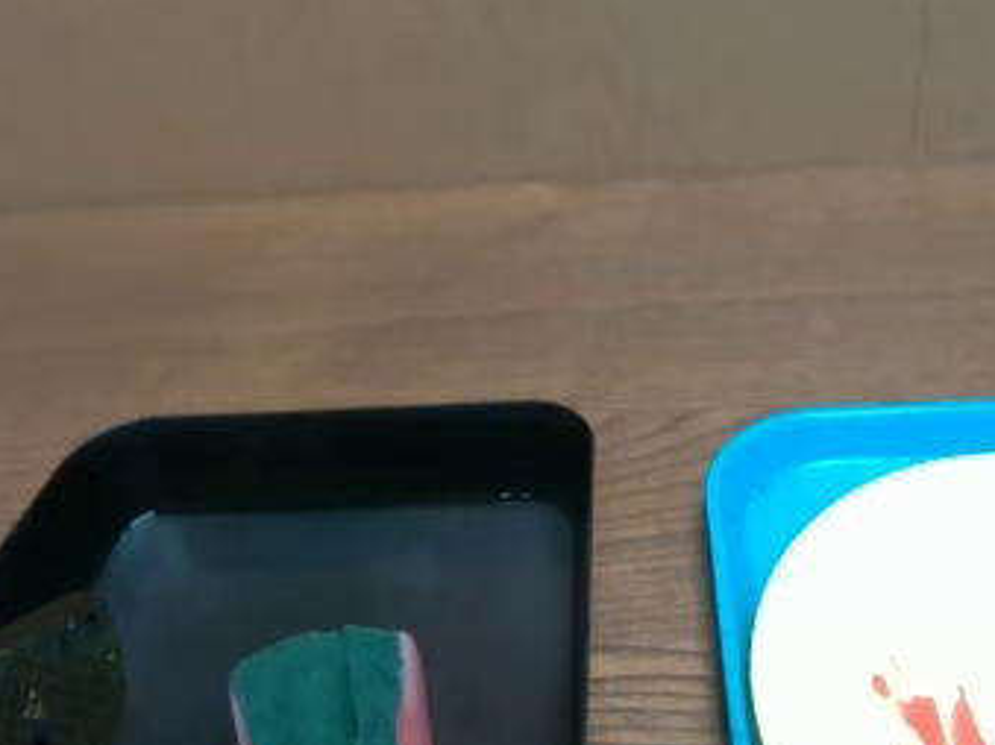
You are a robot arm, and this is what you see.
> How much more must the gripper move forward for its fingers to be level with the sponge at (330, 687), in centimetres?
about 11.2 cm
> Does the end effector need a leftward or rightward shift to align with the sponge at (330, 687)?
left
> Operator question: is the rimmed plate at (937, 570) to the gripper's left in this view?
no
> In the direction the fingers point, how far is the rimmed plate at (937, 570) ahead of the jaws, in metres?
about 0.162 m
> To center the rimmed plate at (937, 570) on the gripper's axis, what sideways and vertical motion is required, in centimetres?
11.2 cm to the right; 13.3 cm down
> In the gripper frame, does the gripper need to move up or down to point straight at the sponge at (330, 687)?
down
